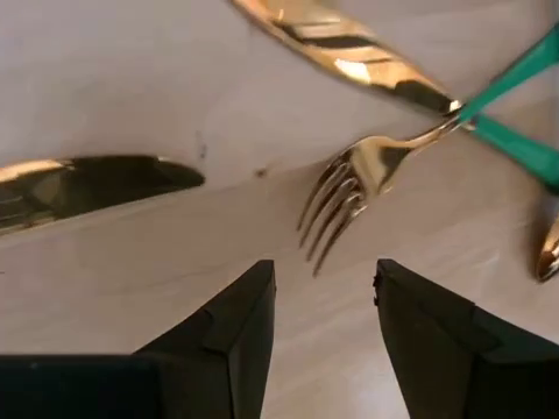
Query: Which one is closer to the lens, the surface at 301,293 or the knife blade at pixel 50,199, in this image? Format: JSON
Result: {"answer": "knife blade at pixel 50,199"}
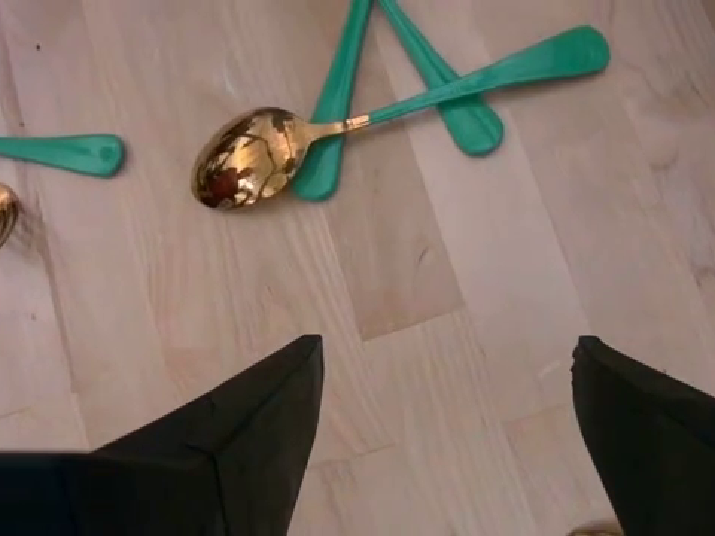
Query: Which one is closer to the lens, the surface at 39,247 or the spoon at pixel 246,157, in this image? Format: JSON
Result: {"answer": "spoon at pixel 246,157"}
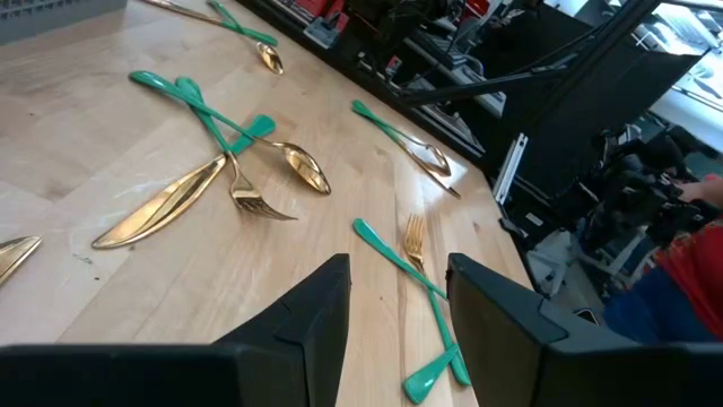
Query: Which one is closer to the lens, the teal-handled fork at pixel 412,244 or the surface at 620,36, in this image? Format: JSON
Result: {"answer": "teal-handled fork at pixel 412,244"}
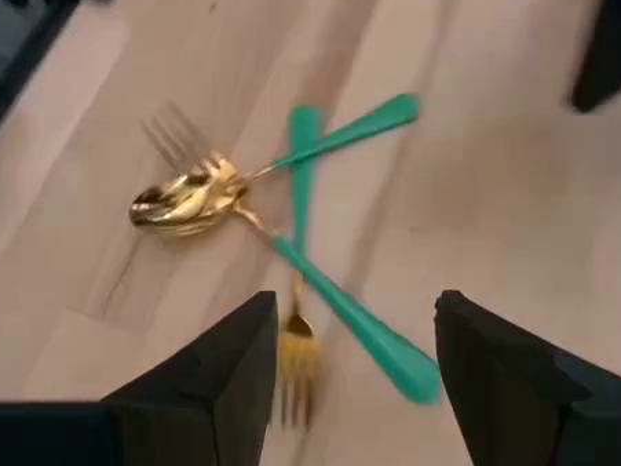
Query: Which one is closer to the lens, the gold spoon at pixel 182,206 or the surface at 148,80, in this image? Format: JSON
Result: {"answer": "gold spoon at pixel 182,206"}
